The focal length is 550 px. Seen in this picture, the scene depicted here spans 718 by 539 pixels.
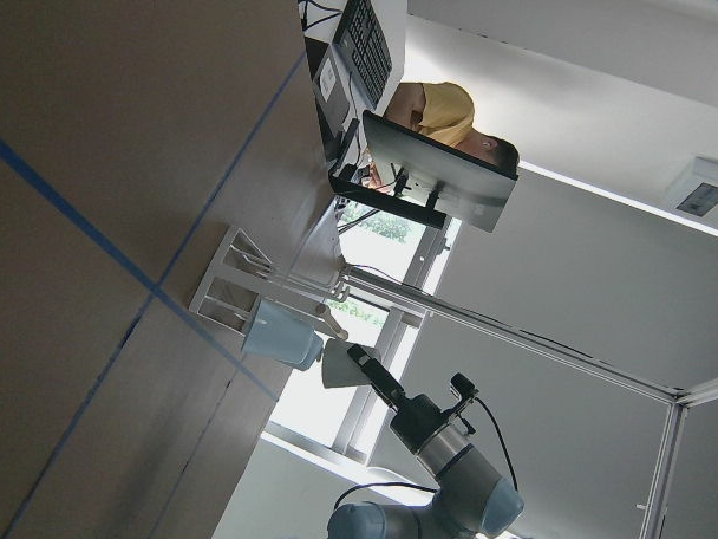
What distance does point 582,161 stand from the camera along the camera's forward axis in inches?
106.73

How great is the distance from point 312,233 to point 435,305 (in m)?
0.466

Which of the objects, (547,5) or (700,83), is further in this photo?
(547,5)

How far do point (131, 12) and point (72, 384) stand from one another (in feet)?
1.186

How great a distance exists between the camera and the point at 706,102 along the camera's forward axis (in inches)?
81.17

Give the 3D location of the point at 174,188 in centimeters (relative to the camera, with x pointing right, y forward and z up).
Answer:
(-20.2, 60.3, 8.9)

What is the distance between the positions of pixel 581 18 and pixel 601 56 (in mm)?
191

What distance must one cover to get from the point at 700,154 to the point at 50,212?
257.3 centimetres

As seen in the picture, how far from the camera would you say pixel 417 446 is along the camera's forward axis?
77.2 centimetres

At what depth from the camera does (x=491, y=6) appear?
2.279m

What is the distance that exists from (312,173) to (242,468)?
0.739 metres

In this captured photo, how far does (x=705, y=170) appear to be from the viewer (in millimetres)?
2327

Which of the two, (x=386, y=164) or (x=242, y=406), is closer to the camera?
(x=242, y=406)

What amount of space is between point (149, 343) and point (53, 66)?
1.198 ft

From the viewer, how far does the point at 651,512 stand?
121.8 cm

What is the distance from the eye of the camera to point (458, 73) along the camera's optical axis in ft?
8.271

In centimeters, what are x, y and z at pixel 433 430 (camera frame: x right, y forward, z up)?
(10.5, 76.9, -22.6)

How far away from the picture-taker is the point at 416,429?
778 millimetres

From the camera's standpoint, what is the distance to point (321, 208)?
112.9cm

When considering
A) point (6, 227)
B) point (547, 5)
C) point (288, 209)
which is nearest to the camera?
point (6, 227)

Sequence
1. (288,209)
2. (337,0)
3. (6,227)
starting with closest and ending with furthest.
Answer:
(6,227), (288,209), (337,0)

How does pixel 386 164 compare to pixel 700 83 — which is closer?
pixel 386 164

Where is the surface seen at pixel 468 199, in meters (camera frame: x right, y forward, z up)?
(0.246, 1.233, 0.158)
